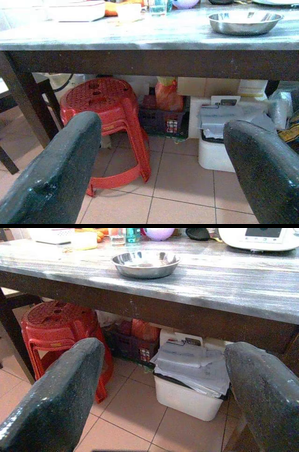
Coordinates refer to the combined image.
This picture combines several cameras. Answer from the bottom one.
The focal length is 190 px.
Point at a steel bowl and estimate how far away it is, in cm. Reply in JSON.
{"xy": [145, 263], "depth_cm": 46.1}
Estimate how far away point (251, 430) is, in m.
0.077
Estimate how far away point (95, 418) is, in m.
0.920
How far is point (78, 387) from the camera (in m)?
0.070
